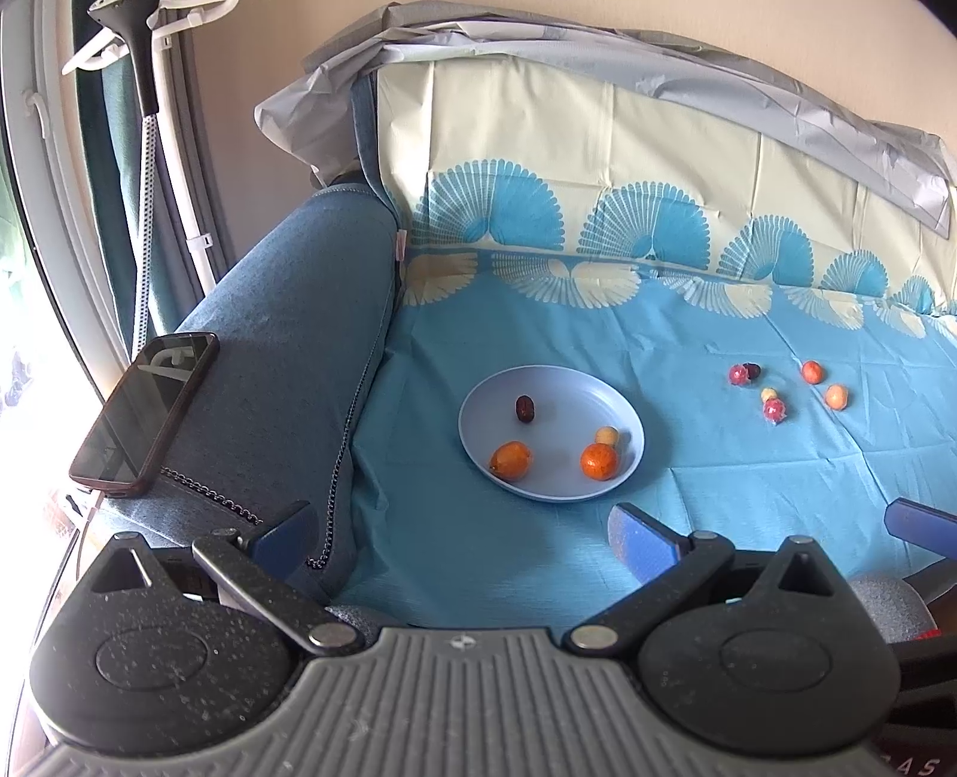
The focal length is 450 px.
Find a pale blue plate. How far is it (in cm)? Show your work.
Position in the image: (563, 382)
Endpoints: (459, 411), (641, 456)
Apparent size = sqrt((641 - 459)^2 + (456 - 411)^2) = 187 px
Real size ≈ 20.1 cm
Depth = focal length * real size / apparent size = 450 * 20.1 / 187 = 48.4 cm
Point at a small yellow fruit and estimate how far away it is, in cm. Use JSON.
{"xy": [606, 436], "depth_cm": 45.4}
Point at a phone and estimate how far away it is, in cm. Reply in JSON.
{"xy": [143, 406], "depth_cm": 26.2}
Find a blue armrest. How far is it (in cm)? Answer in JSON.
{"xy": [287, 335], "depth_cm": 37.8}
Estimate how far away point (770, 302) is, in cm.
71.8
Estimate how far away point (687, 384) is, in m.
0.553
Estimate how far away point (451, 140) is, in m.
0.664
